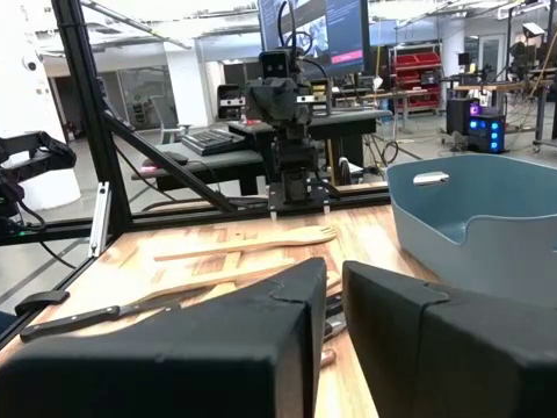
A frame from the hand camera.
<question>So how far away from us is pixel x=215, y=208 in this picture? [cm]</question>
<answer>81.4</answer>
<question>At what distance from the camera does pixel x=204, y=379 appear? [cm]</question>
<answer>3.8</answer>
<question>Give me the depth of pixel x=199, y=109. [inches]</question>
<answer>218.0</answer>
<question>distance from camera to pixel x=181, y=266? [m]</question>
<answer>0.600</answer>
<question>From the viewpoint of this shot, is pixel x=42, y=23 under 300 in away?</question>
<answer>yes</answer>
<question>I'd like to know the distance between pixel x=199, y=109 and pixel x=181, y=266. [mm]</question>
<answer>5262</answer>
